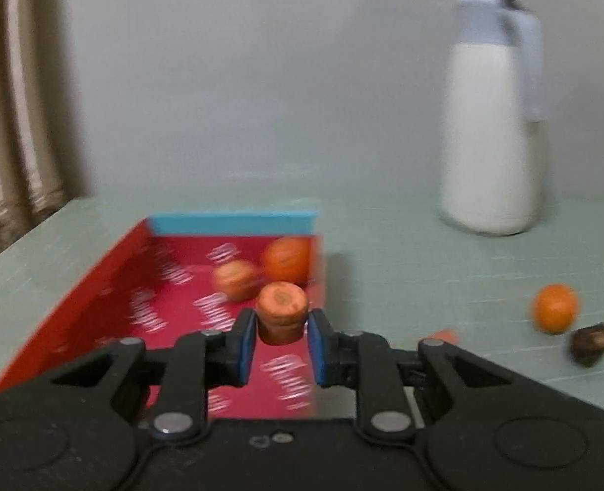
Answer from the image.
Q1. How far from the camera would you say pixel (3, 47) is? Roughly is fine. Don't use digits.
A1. Sixteen inches.

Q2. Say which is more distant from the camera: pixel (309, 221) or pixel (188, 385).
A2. Pixel (309, 221).

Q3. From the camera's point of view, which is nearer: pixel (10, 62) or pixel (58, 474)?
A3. Pixel (58, 474).

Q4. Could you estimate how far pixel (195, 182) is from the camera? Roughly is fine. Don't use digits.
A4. Twenty-three inches.

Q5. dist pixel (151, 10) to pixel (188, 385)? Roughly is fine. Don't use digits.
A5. Twenty-three inches.

